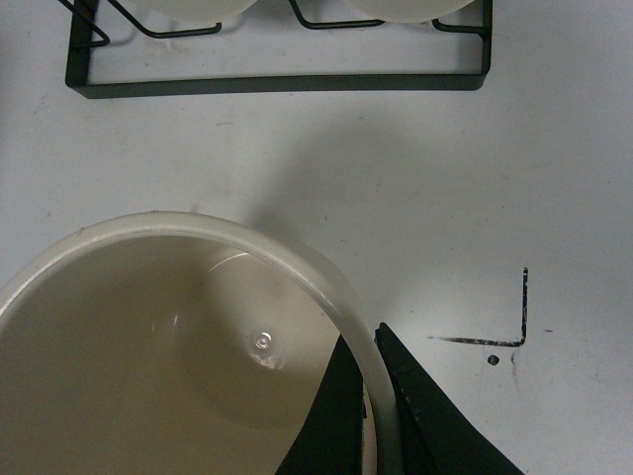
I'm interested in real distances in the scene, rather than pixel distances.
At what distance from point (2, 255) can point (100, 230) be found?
21.0 centimetres

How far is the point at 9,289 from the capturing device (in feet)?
0.25

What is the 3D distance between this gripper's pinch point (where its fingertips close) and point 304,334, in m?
0.06

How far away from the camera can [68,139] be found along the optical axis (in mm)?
230

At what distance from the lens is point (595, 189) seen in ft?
0.59

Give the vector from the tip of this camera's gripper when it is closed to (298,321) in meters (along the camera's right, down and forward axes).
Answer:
(-0.015, 0.009, 0.056)

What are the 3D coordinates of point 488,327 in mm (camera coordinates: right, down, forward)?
(79, 39, 181)

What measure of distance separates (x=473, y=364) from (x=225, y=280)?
118 mm

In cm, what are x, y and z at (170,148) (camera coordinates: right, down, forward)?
(-8.1, -5.2, 21.8)

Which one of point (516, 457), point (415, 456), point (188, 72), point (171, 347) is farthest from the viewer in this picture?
point (188, 72)

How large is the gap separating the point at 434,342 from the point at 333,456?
0.444 ft

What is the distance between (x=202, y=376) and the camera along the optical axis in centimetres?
15.2

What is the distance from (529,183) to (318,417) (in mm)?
165

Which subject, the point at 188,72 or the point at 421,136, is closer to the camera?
the point at 421,136

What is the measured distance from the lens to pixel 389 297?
190 mm

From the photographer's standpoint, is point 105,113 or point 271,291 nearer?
point 271,291

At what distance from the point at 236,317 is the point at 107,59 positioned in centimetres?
17.5

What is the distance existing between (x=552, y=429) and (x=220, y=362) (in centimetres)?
14.7

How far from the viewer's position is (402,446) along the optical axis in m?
0.07

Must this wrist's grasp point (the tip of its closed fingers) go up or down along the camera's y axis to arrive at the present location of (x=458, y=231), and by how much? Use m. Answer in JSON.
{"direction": "up", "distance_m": 0.028}

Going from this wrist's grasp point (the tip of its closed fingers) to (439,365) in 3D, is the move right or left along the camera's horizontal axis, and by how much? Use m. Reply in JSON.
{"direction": "right", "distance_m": 0.049}

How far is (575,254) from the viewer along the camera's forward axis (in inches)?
7.02

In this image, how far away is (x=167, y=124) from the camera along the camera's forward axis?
220mm

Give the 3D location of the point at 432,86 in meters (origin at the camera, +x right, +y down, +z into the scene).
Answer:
(0.057, -0.077, 0.195)

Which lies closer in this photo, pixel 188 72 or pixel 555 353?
pixel 555 353

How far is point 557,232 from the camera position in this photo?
181 mm

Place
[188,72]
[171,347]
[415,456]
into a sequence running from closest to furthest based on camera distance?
[415,456]
[171,347]
[188,72]
